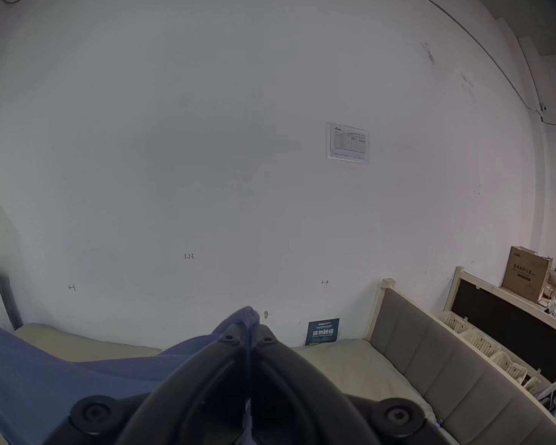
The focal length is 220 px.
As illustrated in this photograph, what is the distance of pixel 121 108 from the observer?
2.182ft

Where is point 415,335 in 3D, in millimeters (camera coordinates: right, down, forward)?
(588, 455, 713)

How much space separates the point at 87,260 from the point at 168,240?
432 mm

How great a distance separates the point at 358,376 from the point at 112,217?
1.252 meters

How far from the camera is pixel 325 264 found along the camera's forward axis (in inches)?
37.95

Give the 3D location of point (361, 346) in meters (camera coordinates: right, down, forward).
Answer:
(0.455, 0.634, 0.969)

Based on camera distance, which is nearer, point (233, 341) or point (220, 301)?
point (233, 341)

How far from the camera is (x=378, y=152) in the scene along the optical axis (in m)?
0.956

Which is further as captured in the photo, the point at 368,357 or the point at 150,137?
the point at 368,357

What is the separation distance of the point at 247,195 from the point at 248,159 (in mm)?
143

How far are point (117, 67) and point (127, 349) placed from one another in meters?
1.323

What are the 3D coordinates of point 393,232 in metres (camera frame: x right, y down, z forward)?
(0.599, 0.043, 1.033)

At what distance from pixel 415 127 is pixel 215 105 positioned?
1043mm

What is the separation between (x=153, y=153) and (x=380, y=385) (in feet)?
4.339

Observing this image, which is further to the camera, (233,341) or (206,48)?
(206,48)

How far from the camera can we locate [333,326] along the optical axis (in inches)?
40.59

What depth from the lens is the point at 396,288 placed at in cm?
109.6

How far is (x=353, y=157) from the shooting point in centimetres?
92.8

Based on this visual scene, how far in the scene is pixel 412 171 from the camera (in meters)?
1.021

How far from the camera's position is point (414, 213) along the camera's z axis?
41.57 inches

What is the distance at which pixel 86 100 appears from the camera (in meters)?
0.604
